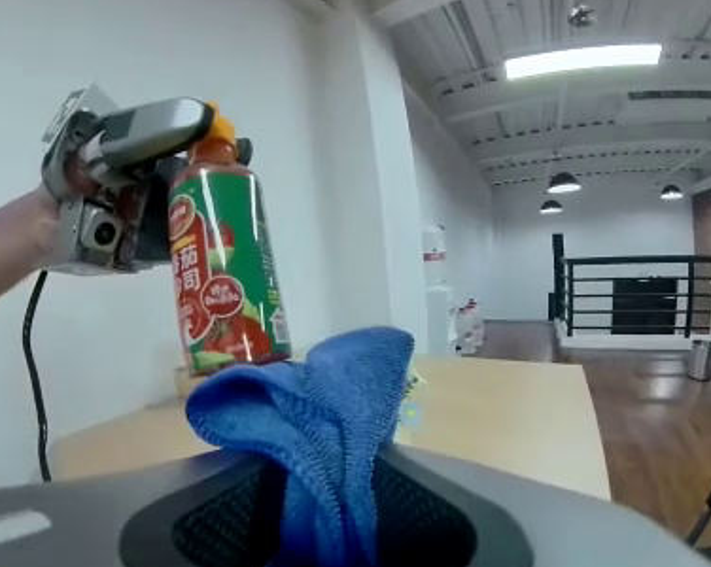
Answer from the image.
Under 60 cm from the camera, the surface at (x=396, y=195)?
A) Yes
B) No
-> B) No
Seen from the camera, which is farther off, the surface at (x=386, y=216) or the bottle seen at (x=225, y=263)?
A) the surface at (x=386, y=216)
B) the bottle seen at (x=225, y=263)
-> A) the surface at (x=386, y=216)
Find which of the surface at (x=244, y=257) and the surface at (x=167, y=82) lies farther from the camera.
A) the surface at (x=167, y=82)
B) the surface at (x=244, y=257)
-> A) the surface at (x=167, y=82)
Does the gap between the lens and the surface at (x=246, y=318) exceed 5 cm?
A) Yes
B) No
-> A) Yes
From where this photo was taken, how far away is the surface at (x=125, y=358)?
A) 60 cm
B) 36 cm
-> A) 60 cm
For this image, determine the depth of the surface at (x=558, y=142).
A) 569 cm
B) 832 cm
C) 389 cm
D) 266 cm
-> C) 389 cm
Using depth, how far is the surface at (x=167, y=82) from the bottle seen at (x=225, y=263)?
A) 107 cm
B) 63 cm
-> A) 107 cm
